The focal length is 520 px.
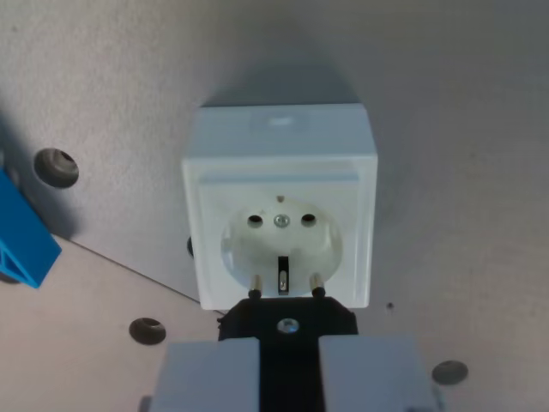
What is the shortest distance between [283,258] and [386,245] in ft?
0.188

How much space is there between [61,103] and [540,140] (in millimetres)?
186

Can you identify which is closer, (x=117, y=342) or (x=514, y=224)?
(x=514, y=224)

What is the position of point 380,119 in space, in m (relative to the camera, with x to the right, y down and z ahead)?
(0.040, -0.036, 0.195)

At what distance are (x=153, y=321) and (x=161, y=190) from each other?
0.245 feet

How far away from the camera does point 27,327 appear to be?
0.846ft

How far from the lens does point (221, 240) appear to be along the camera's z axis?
6.73 inches

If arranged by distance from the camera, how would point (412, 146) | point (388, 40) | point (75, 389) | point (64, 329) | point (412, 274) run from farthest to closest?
point (75, 389)
point (64, 329)
point (412, 274)
point (412, 146)
point (388, 40)

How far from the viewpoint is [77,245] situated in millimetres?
231

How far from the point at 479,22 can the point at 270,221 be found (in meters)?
0.100

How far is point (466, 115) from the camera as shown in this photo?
19.3 centimetres

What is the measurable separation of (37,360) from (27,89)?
0.484 feet

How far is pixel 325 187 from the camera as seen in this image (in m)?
0.160

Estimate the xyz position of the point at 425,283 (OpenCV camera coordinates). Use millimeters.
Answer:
(69, 32, 235)

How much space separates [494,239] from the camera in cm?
22.2

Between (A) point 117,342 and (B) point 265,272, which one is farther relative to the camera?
(A) point 117,342

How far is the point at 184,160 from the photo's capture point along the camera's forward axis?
0.532ft

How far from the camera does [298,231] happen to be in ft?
0.608

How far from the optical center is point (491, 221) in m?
0.217

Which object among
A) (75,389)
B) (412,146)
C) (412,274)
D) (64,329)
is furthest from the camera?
(75,389)

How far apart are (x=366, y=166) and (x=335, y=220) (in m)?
0.020

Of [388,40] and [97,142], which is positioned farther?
[97,142]

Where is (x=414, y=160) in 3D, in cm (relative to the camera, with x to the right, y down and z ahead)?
(5.6, -2.2, 20.3)
